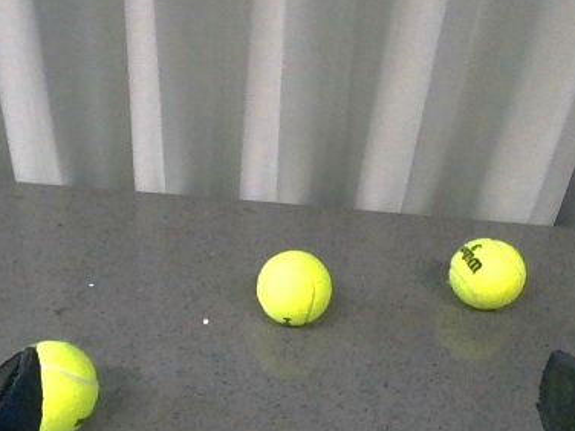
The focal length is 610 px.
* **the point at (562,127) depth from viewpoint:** 0.710 metres
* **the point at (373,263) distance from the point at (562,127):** 0.262 metres
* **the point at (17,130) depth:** 0.740 metres
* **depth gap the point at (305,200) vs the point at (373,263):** 0.110 metres
